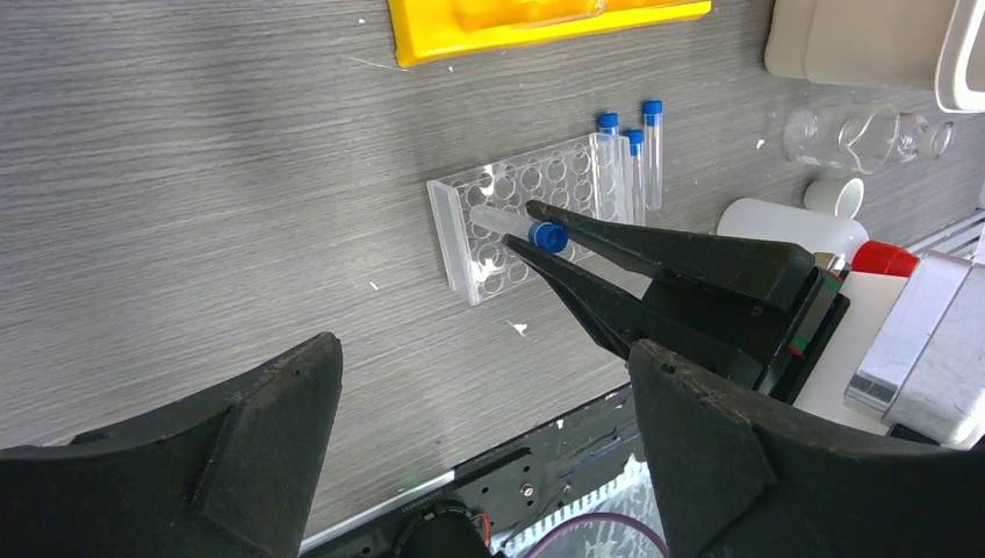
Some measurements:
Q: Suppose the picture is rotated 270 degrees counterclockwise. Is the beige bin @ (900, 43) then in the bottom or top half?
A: bottom
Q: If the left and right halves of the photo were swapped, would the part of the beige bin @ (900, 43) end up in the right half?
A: no
